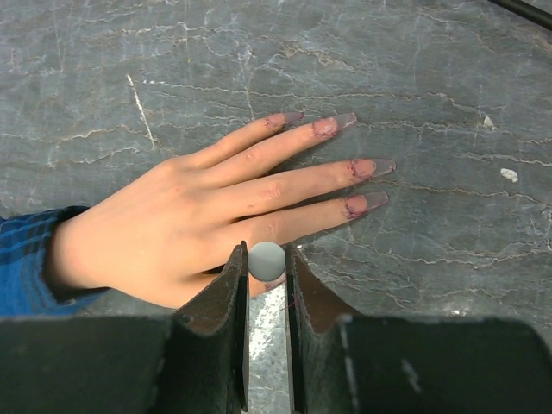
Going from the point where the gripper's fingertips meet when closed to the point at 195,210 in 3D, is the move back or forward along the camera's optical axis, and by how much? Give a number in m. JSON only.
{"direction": "forward", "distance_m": 0.026}

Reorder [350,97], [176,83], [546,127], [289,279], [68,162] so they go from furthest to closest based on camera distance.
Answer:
[68,162] → [176,83] → [350,97] → [546,127] → [289,279]

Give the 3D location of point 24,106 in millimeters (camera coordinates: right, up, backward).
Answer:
(-223, 90, -298)

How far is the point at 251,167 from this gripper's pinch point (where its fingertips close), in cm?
5.4

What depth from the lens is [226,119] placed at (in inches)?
8.55

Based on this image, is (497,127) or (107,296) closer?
(497,127)

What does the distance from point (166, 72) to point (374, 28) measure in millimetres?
144

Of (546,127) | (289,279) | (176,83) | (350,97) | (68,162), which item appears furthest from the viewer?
(68,162)

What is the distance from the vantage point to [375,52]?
0.18 metres

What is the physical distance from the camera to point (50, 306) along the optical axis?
18.9 centimetres

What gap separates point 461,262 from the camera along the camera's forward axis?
0.16 meters

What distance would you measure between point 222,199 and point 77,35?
22.3cm

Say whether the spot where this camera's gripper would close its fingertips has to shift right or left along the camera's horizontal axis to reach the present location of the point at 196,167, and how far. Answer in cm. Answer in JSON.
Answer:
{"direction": "left", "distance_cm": 4.2}

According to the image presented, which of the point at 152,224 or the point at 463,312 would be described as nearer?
the point at 463,312

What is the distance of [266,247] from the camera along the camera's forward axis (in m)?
0.13

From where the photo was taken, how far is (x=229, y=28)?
22.3 centimetres

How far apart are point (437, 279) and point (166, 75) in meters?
0.22

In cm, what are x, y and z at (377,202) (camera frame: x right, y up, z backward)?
(5.3, 0.3, -17.5)

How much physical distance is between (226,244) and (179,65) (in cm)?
14.0

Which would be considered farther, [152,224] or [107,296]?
[107,296]

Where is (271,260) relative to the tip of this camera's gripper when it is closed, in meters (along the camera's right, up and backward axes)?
(0.001, 0.000, 0.018)

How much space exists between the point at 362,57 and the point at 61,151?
24.2 cm

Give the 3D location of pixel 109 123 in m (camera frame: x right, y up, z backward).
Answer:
(-0.126, 0.064, -0.256)

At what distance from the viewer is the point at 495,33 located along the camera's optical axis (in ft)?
0.54

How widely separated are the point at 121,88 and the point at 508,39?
9.79 inches

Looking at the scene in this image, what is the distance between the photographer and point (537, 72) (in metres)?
0.16

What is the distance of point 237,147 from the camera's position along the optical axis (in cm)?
19.0
